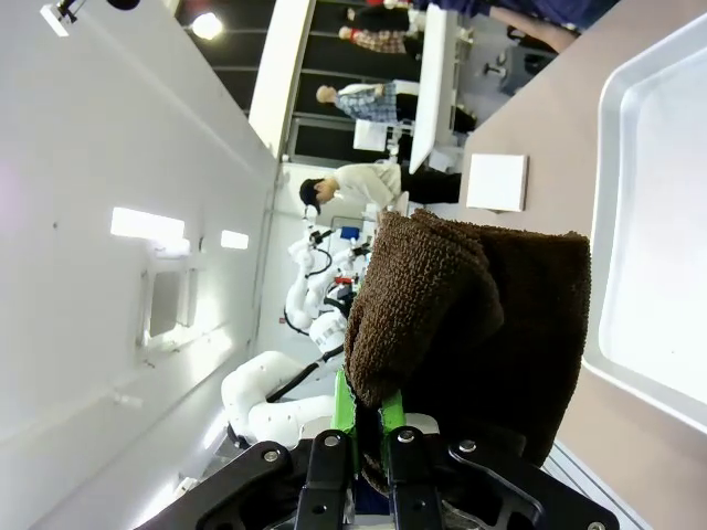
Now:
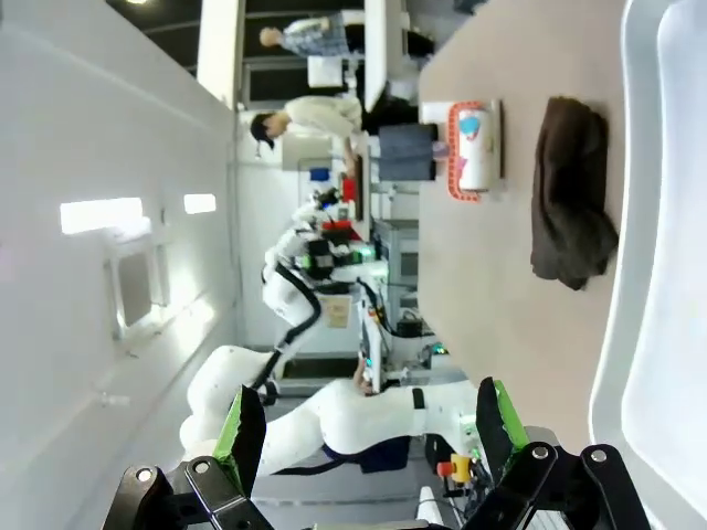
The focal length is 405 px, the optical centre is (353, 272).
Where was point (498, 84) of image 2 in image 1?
[527, 146]
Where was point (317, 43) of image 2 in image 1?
[369, 107]
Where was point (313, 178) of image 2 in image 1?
[343, 235]
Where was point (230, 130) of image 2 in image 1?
[272, 178]
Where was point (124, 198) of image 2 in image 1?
[170, 218]
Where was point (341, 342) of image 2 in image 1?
hidden
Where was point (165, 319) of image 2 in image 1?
[185, 340]
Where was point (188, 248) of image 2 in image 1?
[217, 280]
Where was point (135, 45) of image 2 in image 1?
[203, 78]
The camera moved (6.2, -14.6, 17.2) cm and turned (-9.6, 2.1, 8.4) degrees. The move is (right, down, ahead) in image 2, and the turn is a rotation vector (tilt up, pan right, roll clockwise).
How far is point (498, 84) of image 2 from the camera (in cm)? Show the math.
In image 1: (527, 146)
Lens distortion: too large to triangulate
Depth by eye ≈ 49.2 cm
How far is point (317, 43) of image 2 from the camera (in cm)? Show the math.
In image 1: (369, 107)
Lens distortion: too large to triangulate
Depth by eye ≈ 342.5 cm
